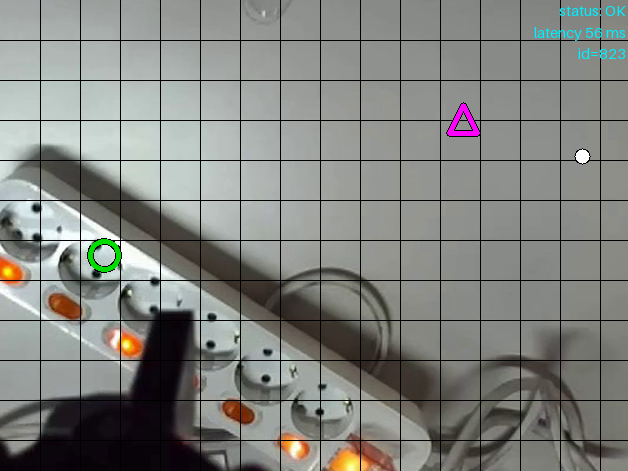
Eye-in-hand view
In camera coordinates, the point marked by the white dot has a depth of 54.9 cm.
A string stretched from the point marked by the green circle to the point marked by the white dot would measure 30.0 cm.
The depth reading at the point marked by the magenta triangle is 53.6 cm.
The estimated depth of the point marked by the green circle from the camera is 52.4 cm.
